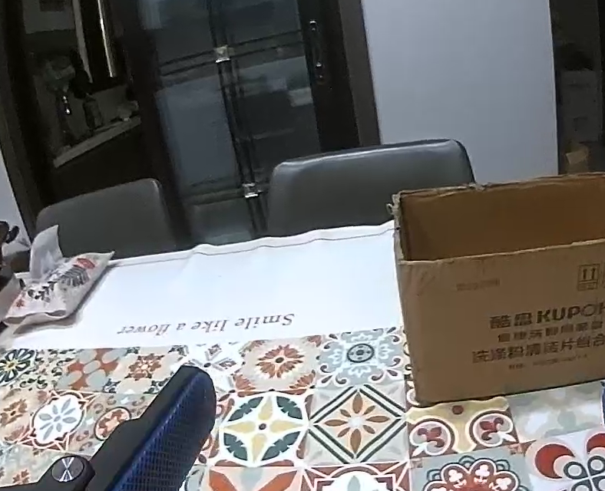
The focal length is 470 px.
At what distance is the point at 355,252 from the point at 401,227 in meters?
0.29

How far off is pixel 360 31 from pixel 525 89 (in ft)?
1.84

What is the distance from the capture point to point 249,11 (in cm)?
147.5

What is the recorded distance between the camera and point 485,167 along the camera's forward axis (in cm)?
147.1

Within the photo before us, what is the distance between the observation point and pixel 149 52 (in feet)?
5.16

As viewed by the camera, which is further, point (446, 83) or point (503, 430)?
point (446, 83)

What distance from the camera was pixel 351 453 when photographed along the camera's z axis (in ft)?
1.23

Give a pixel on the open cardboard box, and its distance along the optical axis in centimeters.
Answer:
(534, 294), 32.5 centimeters

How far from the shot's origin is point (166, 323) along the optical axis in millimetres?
645

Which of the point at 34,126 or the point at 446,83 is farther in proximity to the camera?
the point at 34,126

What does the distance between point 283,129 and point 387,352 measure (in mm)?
1277

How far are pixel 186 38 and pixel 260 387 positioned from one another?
1.43m

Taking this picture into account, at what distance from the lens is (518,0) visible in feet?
3.98

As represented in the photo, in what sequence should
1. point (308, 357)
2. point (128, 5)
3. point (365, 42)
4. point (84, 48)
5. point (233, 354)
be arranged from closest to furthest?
point (308, 357) → point (233, 354) → point (365, 42) → point (128, 5) → point (84, 48)

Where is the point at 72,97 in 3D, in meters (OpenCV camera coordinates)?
(-1.659, -0.994, 2.922)

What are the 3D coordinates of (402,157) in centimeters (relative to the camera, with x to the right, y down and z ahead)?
(17.5, -15.6, 81.4)

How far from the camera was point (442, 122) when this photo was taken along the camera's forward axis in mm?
1431

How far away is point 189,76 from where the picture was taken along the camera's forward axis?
5.269 feet
